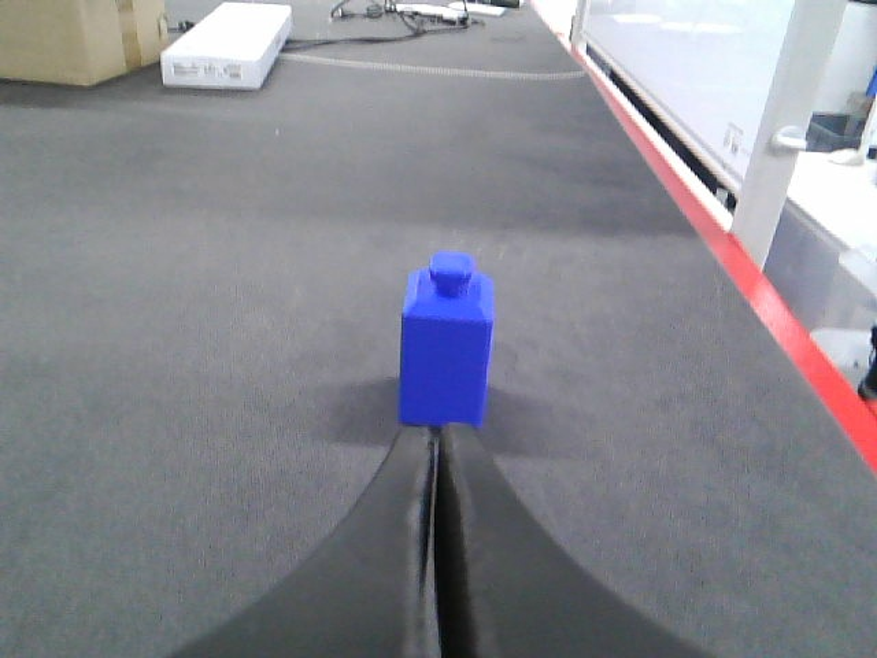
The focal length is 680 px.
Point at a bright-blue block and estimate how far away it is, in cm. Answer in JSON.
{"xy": [448, 298], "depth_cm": 34.4}
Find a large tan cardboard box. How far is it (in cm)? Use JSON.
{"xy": [71, 41], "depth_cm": 94.8}
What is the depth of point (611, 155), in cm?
85.3
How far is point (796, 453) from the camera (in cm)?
37.5
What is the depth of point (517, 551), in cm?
8.1
